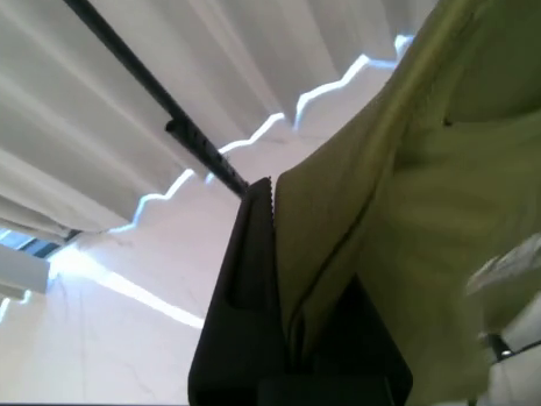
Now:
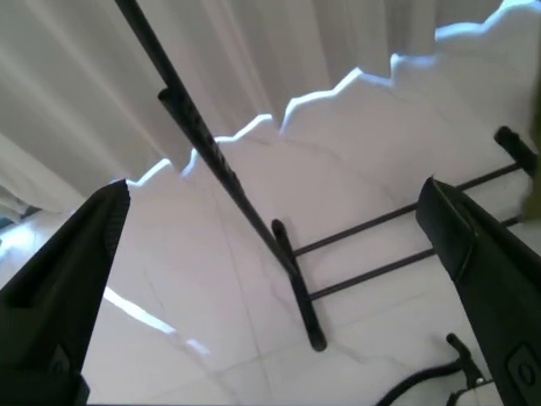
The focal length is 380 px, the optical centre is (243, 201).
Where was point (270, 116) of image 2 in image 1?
[282, 115]
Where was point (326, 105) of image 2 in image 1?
[337, 96]
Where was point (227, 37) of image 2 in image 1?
[229, 48]
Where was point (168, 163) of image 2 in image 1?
[191, 173]
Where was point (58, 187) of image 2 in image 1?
[95, 209]
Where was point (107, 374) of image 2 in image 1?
[159, 376]
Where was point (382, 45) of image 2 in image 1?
[384, 30]
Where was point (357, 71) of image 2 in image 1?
[364, 58]
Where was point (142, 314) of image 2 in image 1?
[184, 318]
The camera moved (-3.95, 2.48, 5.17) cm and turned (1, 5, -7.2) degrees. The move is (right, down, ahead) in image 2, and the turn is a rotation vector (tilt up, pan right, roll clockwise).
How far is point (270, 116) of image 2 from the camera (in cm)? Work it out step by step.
Match in image 1: (282, 115)
Lens distortion: small
Without the rotation = (282, 115) rotated by (-1, -5, 7.2) degrees = (259, 126)
Shift in x = 259 - 270 = -11 px
Pixels from centre = 259 - 243 = 16 px
Depth = (focal length * move right - pixels from centre * move ahead) / shift = (380 * (-3.95) - 16 * 5.17) / (-11) = (-1501 - 82.72) / (-11) = -1583.72 / (-11) = 144.0 cm
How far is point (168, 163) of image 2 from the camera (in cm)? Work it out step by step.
Match in image 1: (191, 173)
Lens distortion: small
Without the rotation = (191, 173) rotated by (-1, -5, 7.2) degrees = (160, 171)
Shift in x = 160 - 168 = -8 px, too small to triangulate
Depth ≈ 150.8 cm
